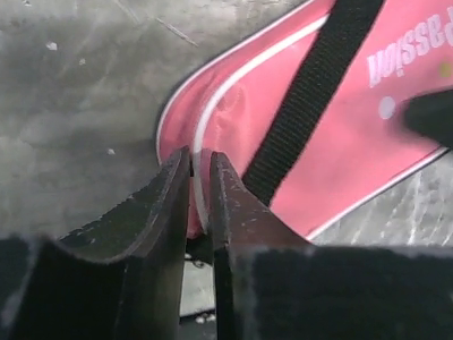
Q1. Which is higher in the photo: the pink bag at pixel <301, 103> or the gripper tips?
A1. the pink bag at pixel <301, 103>

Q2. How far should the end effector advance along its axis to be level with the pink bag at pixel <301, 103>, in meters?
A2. 0.025 meters

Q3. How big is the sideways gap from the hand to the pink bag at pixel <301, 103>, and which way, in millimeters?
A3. 37 millimeters right

